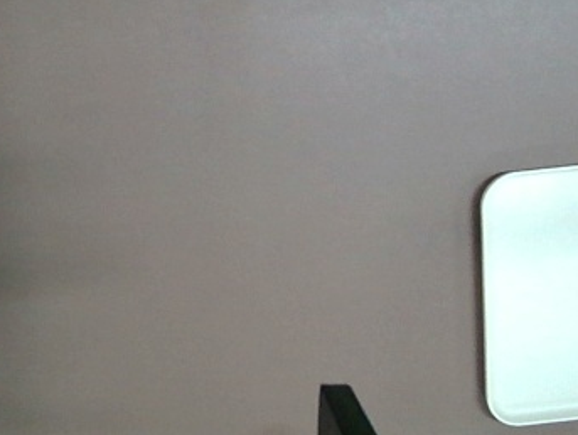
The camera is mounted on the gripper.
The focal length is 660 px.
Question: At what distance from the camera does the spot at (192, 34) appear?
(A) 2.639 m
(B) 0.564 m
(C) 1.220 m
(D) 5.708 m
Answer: B

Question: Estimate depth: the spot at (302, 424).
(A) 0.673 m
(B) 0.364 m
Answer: A

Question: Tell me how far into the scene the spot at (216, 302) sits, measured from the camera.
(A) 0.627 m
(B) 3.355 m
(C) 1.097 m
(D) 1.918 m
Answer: A

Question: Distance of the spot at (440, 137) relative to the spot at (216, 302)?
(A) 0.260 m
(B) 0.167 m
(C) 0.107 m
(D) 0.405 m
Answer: A

